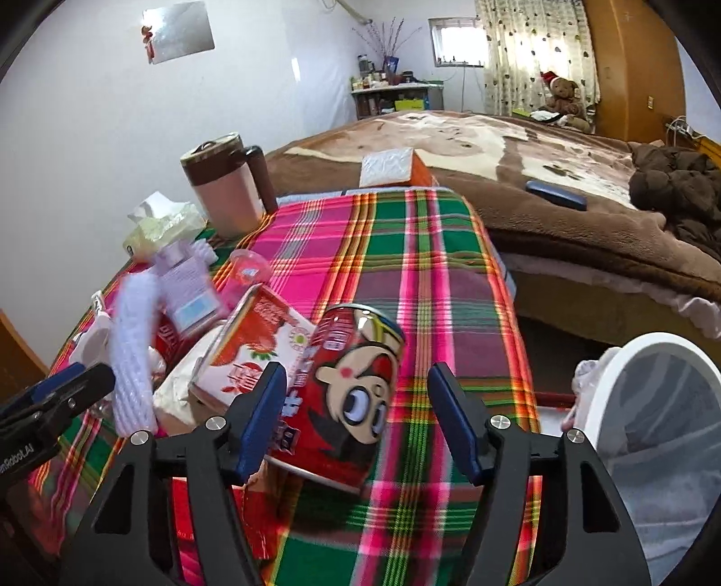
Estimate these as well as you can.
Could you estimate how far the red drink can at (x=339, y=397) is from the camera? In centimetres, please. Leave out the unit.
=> 10.8
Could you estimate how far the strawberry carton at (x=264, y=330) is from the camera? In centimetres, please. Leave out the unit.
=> 14.9
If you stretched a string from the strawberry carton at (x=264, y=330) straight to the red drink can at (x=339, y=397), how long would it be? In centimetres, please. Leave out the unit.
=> 6.4
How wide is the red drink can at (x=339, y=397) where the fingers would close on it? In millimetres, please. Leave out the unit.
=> 44
